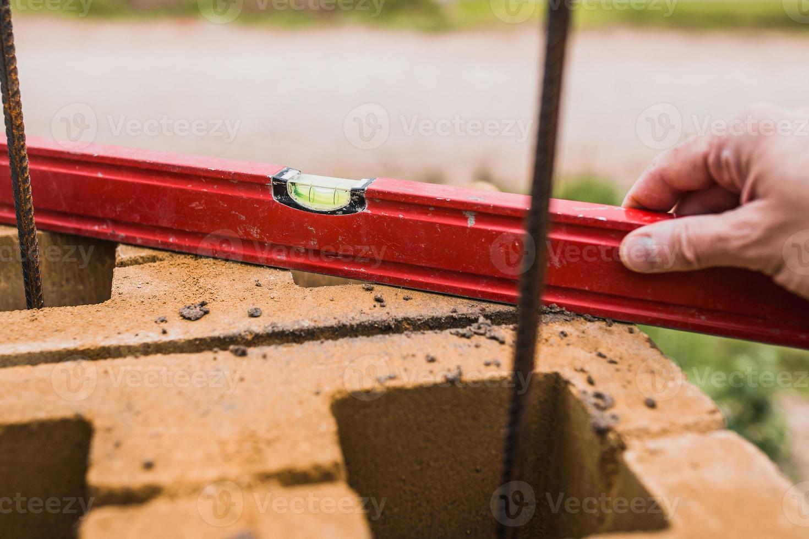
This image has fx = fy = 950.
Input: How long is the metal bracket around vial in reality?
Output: 5.0 cm
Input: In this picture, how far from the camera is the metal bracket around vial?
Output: 51.2 cm
